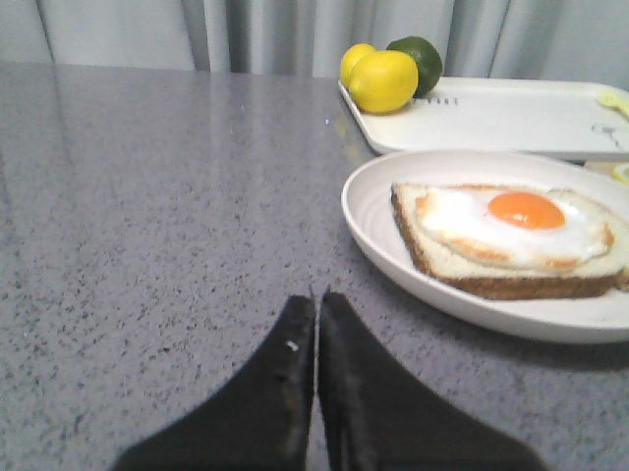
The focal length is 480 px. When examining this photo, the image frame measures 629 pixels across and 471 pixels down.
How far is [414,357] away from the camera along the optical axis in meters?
0.211

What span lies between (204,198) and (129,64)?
1.385 feet

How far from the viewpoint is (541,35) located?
0.701m

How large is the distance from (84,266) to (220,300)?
8.1cm

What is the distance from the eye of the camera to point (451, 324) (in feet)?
0.759

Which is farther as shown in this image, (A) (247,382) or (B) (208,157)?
(B) (208,157)

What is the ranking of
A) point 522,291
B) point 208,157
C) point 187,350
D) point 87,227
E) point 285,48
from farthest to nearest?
point 285,48, point 208,157, point 87,227, point 522,291, point 187,350

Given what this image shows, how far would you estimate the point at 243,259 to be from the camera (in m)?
0.270

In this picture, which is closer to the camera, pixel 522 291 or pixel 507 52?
pixel 522 291

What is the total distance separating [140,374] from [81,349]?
3.1 centimetres

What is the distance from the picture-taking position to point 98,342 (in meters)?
0.209

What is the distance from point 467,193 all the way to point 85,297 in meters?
0.221

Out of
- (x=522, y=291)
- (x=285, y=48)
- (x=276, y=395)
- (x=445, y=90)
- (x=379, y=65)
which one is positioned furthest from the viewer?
(x=285, y=48)

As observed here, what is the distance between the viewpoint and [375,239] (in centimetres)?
28.5

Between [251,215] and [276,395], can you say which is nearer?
[276,395]

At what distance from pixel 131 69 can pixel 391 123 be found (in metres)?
0.381

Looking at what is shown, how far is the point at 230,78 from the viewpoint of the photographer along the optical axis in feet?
2.126

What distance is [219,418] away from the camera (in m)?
0.067

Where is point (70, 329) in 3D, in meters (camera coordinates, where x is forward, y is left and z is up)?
(0.216, 0.109, -0.051)

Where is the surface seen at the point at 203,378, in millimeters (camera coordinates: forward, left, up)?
(195, 45, -66)

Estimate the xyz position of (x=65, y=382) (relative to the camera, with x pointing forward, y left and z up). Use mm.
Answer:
(191, 98, -66)

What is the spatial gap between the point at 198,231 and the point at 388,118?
0.290m

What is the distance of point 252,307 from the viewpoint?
23.4 centimetres
